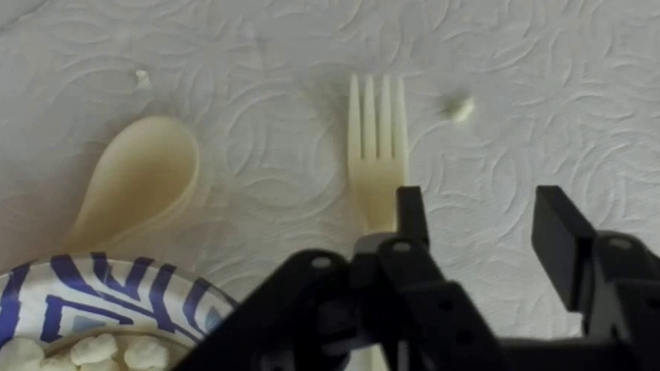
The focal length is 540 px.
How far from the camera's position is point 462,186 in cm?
21.9

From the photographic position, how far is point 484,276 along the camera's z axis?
0.213 meters

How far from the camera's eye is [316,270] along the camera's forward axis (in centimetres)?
11.7

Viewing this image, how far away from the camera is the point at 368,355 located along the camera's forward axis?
210 mm

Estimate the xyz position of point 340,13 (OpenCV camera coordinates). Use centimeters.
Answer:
(0.5, -7.5, 23.2)

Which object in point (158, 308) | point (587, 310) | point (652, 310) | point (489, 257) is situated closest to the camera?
point (652, 310)

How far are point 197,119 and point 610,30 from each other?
18.3 centimetres

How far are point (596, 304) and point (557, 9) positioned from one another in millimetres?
155

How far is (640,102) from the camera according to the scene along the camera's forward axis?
221 millimetres

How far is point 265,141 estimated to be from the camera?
22.5 cm

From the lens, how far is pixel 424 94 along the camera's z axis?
0.739ft

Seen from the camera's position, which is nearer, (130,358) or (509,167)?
(130,358)

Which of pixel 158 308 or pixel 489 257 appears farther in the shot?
pixel 489 257

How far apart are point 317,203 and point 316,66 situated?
58mm

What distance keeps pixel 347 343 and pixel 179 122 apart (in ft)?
0.436

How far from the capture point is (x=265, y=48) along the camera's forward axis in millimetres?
231

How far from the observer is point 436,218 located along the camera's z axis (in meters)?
0.217

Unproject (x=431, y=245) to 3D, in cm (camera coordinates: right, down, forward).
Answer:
(4.1, 2.4, 21.5)

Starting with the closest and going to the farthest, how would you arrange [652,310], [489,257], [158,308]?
1. [652,310]
2. [158,308]
3. [489,257]

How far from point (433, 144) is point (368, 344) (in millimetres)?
117

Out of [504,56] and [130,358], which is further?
[504,56]

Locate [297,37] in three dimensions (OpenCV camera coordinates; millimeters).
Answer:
(-14, -64, 231)

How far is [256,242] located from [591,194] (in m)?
0.138
